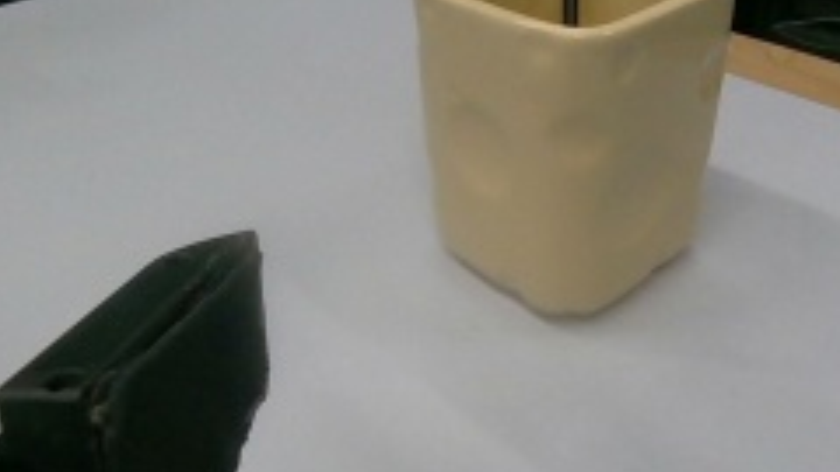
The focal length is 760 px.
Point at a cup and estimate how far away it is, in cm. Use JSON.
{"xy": [568, 117], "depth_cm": 21.3}
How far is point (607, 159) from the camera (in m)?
0.223
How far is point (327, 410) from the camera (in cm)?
24.4
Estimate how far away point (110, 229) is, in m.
0.323
